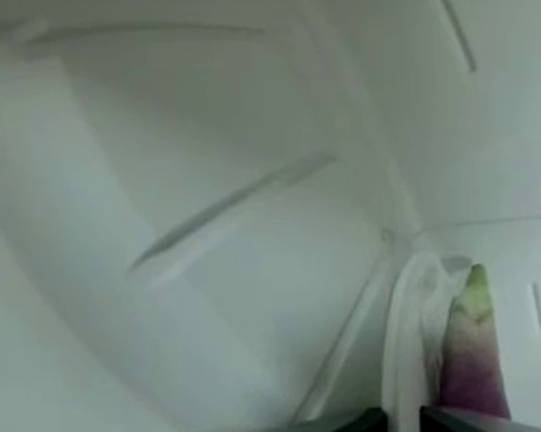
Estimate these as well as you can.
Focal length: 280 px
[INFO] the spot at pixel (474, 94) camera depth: 136 mm
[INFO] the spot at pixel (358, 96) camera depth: 180 mm
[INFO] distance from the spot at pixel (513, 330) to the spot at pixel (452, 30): 239 mm
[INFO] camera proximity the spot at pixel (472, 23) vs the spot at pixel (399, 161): the spot at pixel (472, 23)
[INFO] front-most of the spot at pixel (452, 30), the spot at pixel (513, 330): the spot at pixel (452, 30)
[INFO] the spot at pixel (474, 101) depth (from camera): 137 mm
